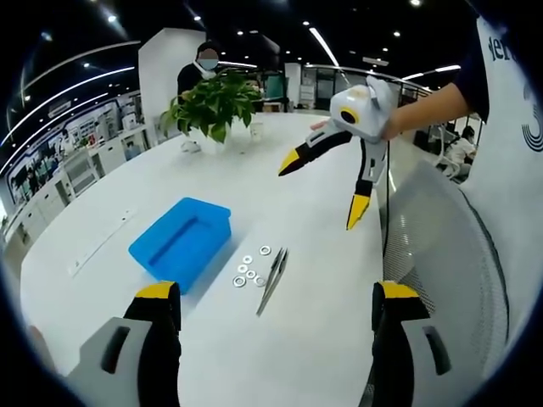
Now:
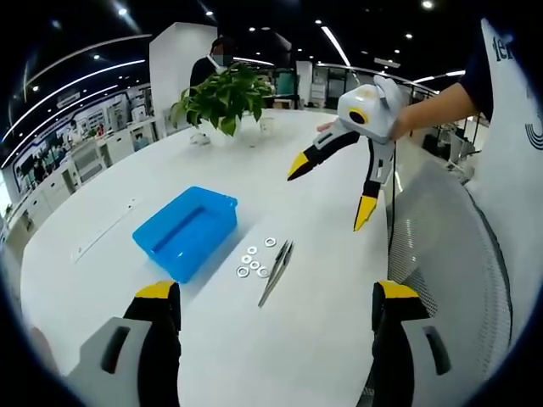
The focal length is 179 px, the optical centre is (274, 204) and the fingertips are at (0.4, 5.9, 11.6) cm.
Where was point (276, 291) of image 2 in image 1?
[273, 299]
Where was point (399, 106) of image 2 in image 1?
[390, 106]
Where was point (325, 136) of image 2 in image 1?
[317, 135]
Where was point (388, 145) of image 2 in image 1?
[379, 144]
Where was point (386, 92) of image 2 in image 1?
[377, 93]
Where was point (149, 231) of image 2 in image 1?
[145, 245]
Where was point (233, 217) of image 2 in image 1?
[227, 227]
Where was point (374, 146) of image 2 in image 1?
[366, 145]
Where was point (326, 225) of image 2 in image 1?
[320, 229]
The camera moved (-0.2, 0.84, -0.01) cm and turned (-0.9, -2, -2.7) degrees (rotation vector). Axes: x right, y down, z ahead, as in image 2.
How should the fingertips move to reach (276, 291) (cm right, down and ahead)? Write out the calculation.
Match in image 1: (273, 299)
Lens distortion: small
Corrected for the turn = (273, 299) rotated by (0.9, 2, 2.7) degrees = (275, 295)
Shift in y = 295 - 291 = 4 px, too small to triangulate
Depth by eye: about 22.2 cm
Right of the camera: about 0.2 cm
Down from the camera: about 11.9 cm
Offset = (right, down, depth) - fingertips = (0.2, 11.9, 22.2) - (0.4, 5.9, 11.6) = (-0.2, 6.0, 10.6) cm
Between the fingers? no
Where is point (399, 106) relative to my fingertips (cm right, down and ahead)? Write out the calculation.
Match in image 1: (390, 106)
Lens distortion: too large to triangulate
Depth by eye: about 14.9 cm
Right of the camera: about 14.7 cm
Down from the camera: about -11.5 cm
Offset = (right, down, depth) - fingertips = (14.7, -11.5, 14.9) - (0.4, 5.9, 11.6) = (14.3, -17.4, 3.3) cm
Between the fingers? no
